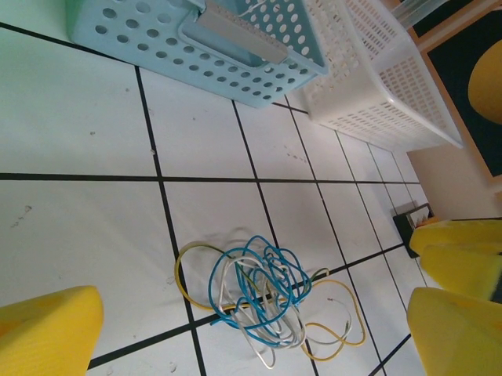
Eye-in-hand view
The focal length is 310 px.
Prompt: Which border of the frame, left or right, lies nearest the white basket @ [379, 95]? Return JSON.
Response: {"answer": "right"}

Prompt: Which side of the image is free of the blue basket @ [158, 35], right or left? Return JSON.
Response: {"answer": "right"}

